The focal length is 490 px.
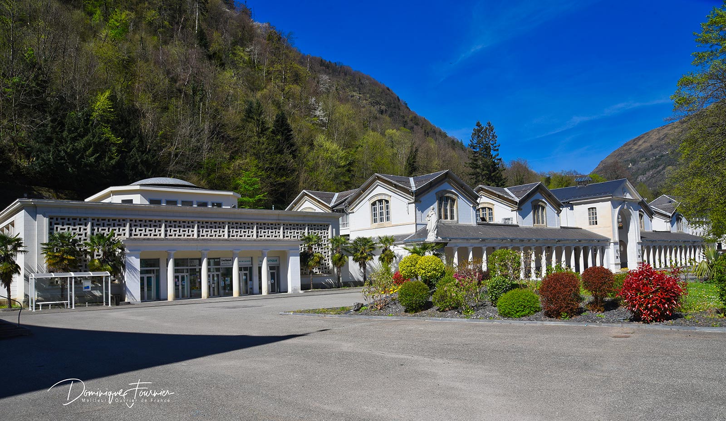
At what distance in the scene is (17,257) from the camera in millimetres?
26984

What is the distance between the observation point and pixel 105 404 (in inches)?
262

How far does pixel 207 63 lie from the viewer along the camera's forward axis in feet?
215

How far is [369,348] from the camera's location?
10.5 metres

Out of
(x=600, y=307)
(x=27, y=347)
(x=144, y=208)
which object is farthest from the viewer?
(x=144, y=208)

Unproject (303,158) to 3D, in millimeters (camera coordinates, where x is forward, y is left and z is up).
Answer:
(62719, 7532, 6666)

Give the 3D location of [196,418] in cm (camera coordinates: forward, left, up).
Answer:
(590, 199, -248)

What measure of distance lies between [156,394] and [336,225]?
32830 mm

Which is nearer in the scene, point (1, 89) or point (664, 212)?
point (1, 89)

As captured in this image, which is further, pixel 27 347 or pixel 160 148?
pixel 160 148

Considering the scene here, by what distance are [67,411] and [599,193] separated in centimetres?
5275

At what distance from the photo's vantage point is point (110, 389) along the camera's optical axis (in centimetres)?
741

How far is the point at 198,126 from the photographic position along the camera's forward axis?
54.7 m

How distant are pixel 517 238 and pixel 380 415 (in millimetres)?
36564

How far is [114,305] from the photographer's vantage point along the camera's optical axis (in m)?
27.8

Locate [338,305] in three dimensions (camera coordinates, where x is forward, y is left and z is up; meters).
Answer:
(21.66, 1.09, -4.20)

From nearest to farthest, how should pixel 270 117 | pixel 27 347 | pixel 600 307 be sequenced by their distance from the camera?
pixel 27 347 < pixel 600 307 < pixel 270 117

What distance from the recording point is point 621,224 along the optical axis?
54469 mm

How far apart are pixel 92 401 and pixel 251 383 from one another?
2.15 metres

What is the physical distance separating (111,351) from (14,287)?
2254 cm

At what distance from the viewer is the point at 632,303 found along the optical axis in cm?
1241

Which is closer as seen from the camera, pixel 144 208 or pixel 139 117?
pixel 144 208

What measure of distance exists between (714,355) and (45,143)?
46396 mm
